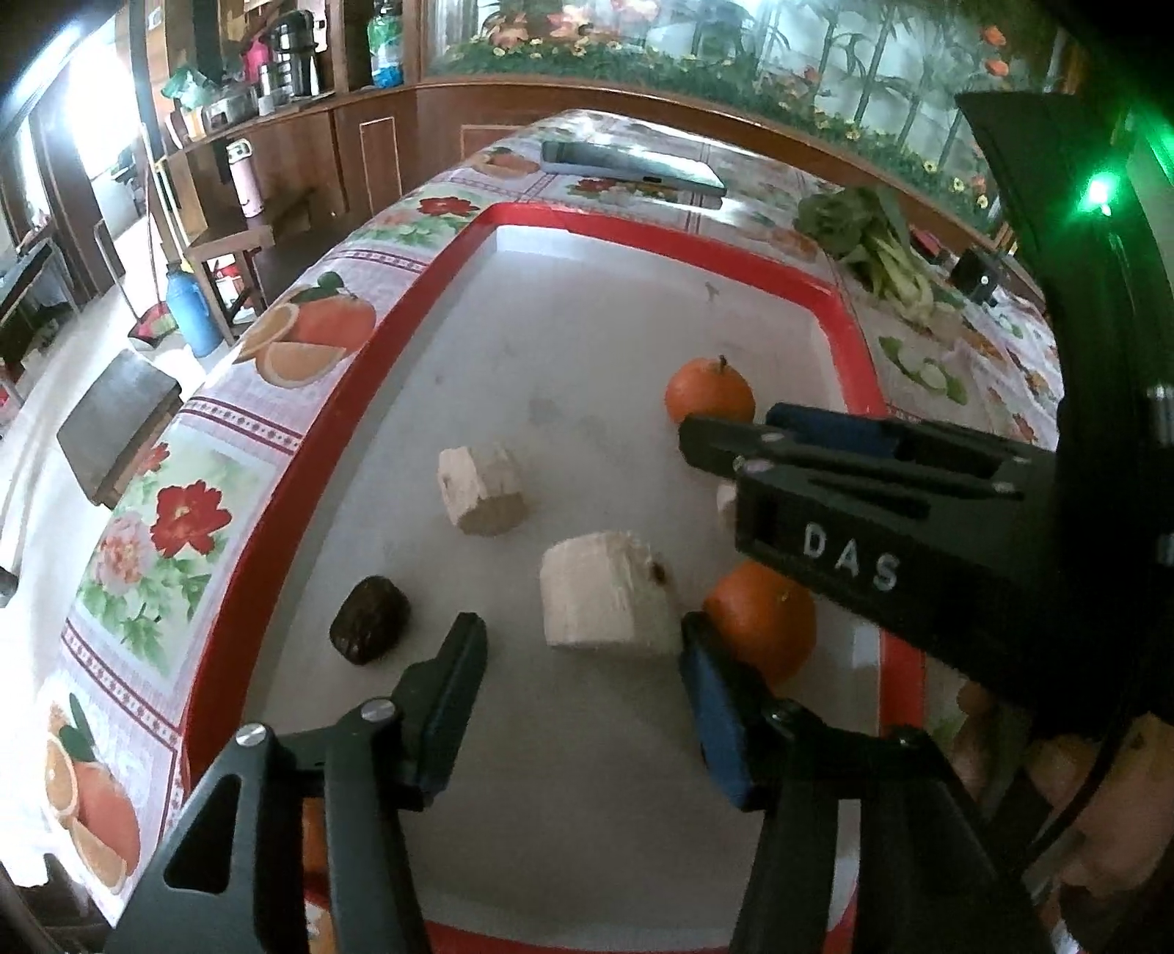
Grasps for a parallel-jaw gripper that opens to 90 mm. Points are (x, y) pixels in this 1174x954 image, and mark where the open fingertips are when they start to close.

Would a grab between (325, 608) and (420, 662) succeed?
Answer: Yes

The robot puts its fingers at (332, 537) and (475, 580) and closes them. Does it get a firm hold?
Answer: No

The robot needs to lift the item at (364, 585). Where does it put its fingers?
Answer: [[337, 580], [418, 672]]

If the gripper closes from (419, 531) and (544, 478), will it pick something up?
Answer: Yes

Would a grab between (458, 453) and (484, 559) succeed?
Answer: Yes

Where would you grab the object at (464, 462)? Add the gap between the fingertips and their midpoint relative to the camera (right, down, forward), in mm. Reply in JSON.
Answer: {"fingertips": [[411, 509], [552, 487]], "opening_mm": 46, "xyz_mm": [-31, -2, 140]}

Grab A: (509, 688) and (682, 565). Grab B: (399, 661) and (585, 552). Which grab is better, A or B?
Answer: A

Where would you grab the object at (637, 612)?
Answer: [[500, 605], [688, 617]]

